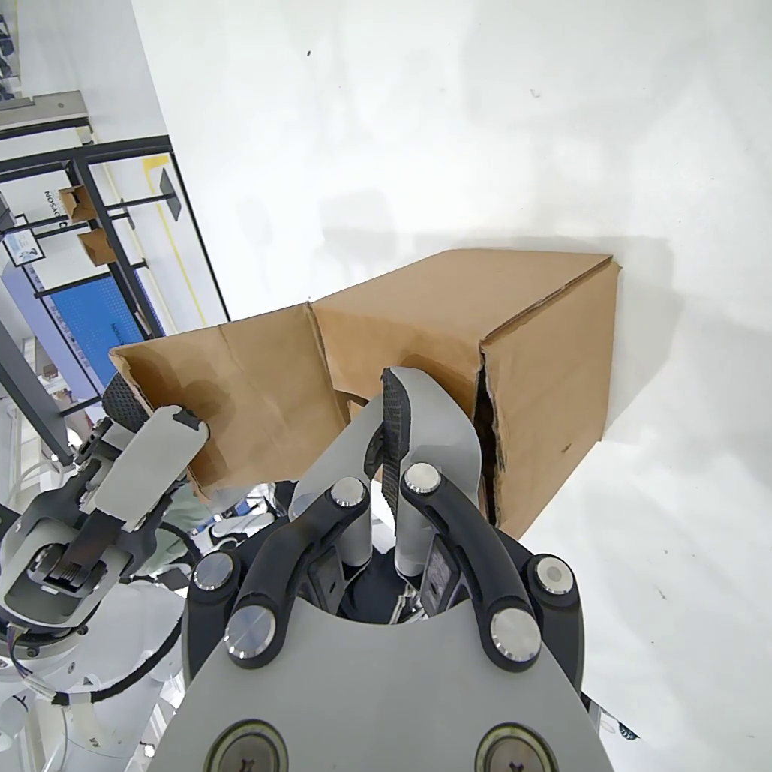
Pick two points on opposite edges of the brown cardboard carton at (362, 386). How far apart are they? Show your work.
True size ≈ 19.7 cm
Edges: (125, 376), (607, 397)
Size in pixels = √((607 - 125)² + (397 - 376)²) = 482 px
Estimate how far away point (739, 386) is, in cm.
11.4
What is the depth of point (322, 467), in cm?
9.6
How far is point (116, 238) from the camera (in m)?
1.027
